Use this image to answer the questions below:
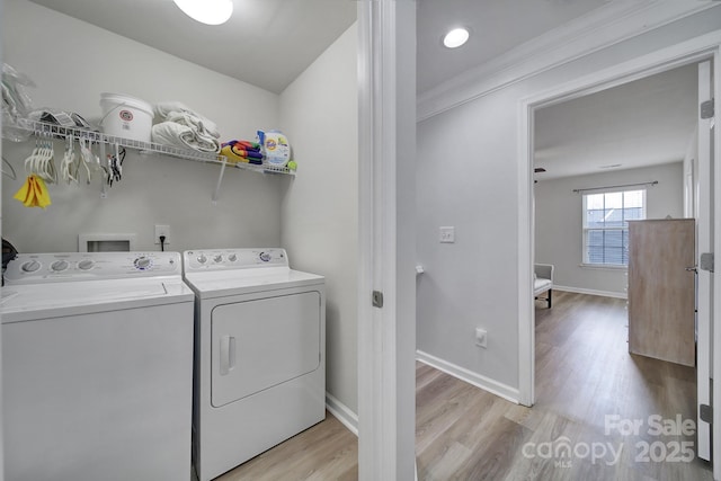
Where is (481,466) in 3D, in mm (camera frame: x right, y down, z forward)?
(594, 1111, 1379)

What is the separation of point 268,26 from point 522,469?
2661 mm

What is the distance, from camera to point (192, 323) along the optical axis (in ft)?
4.00

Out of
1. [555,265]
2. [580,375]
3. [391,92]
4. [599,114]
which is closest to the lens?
[391,92]

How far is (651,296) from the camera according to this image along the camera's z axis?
264 centimetres

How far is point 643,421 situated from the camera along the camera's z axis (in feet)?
5.57

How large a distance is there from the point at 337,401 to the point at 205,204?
1552mm

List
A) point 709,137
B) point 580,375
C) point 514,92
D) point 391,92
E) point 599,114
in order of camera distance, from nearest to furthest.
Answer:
point 391,92
point 709,137
point 514,92
point 580,375
point 599,114

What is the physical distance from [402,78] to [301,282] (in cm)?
108

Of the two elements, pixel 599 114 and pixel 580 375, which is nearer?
pixel 580 375

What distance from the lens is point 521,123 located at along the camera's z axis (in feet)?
5.92

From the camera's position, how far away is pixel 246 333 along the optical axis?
4.44 feet

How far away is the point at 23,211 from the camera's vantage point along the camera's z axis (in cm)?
142

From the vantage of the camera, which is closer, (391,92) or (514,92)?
(391,92)

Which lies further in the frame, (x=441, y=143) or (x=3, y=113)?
(x=441, y=143)

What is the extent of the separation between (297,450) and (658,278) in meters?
3.39

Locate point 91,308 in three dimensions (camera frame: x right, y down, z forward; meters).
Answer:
(-0.99, 0.25, 1.03)

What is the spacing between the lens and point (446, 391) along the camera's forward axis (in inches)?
78.8

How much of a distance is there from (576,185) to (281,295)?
20.4 feet

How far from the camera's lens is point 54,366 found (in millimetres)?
981

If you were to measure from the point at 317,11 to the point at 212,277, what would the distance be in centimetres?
155

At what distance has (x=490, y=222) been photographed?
1.97 m

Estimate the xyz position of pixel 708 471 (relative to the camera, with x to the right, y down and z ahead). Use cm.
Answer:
(166, 110, 134)
